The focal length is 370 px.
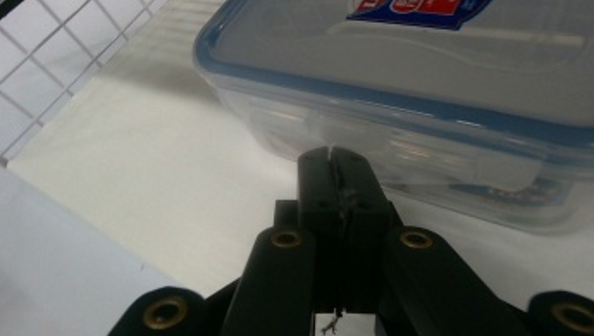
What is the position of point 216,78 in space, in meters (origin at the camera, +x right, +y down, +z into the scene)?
(-0.024, -0.027, 0.112)

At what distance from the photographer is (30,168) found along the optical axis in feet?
0.636

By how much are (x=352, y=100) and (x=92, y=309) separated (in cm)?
13.8

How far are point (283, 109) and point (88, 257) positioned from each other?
126 millimetres

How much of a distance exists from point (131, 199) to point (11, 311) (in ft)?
0.248

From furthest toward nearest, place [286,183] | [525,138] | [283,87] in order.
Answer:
[286,183], [283,87], [525,138]

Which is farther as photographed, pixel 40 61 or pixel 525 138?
pixel 40 61

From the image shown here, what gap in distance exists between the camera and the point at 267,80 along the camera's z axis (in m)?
0.103

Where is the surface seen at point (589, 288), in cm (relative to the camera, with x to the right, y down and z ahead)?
(7.5, 3.1, 9.6)

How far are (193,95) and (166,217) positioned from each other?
68 millimetres

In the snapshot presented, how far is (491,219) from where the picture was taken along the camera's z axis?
112 mm

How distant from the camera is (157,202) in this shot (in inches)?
6.10

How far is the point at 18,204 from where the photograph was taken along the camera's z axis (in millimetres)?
204

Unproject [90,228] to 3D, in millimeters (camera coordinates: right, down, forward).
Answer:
(-100, 29, 179)

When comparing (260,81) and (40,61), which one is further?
(40,61)

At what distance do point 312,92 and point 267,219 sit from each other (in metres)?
0.056

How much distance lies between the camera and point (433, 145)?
8.6 centimetres

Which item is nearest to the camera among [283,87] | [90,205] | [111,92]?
[283,87]

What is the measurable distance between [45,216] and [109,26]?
16.9cm

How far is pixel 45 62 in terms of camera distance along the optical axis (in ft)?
0.947

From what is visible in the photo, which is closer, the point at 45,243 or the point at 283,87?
the point at 283,87

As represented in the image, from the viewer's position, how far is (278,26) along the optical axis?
11.2cm

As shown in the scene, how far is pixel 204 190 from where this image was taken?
0.151 metres
